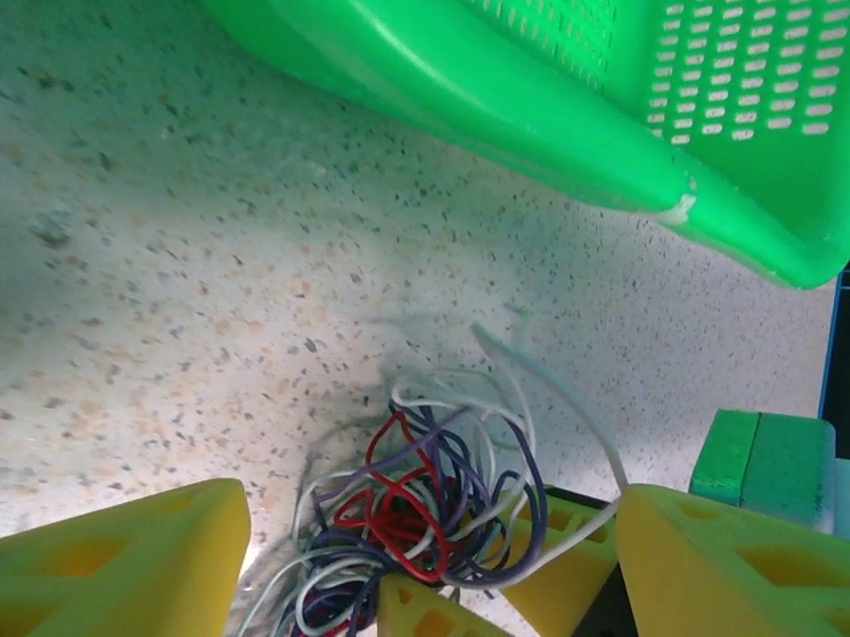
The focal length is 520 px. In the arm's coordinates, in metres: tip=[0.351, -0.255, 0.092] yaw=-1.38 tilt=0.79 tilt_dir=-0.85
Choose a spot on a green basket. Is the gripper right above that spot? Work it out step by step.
Green basket: pixel (695, 116)
Going straight down, the gripper lands at: (258, 412)
Error right in the picture: about 0.181 m
Error up in the picture: about 0.108 m
Picture right, in the arm's axes = (cos(yaw), sin(yaw)) = (cos(-1.38), sin(-1.38)) = (0.190, -0.982)
Picture up, in the arm's axes = (-sin(yaw), cos(yaw)) = (0.982, 0.190)
Move = error right * picture right + error up * picture up = 0.181 * (0.190, -0.982) + 0.108 * (0.982, 0.190) = (0.140, -0.157) m
New position = tip + move = (0.351, -0.255) + (0.140, -0.157) = (0.491, -0.412) m
Length of the move = sqrt(0.140^2 + (-0.157)^2) = 0.210 m
Lined up (within 0.02 m)? 0.210 >= 0.02, so no
